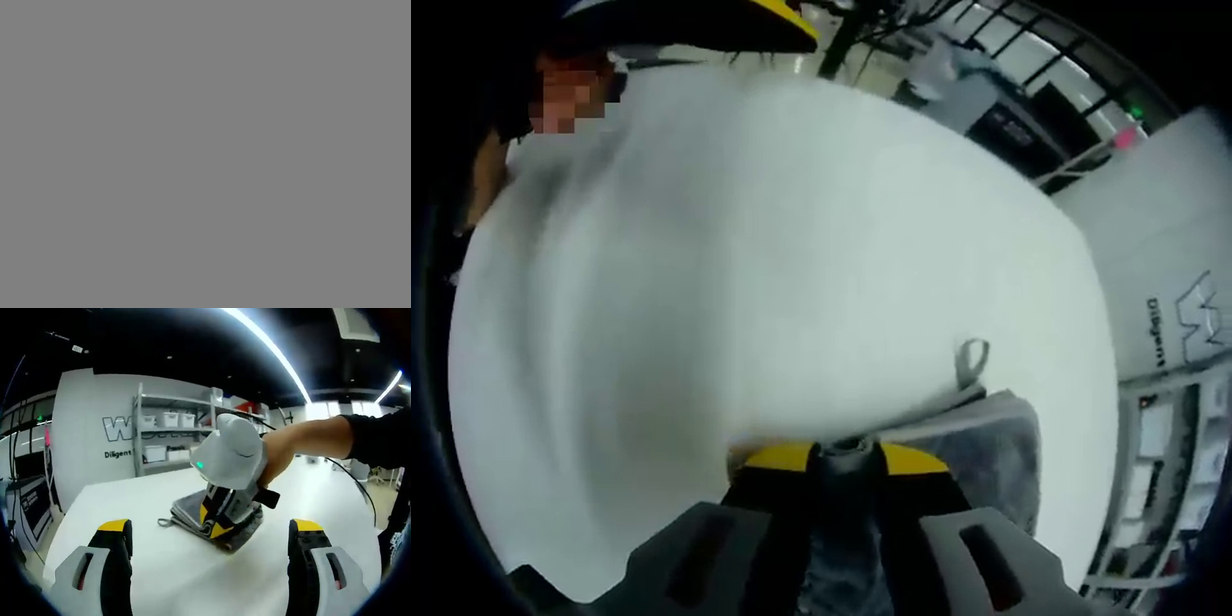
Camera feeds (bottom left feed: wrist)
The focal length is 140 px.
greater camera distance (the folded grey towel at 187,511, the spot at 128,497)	spot at 128,497
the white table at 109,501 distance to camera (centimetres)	44
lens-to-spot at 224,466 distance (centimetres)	13
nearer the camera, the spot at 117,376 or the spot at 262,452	spot at 262,452
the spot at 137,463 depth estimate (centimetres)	225
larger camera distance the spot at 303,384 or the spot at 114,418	spot at 303,384
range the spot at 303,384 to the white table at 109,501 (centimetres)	453
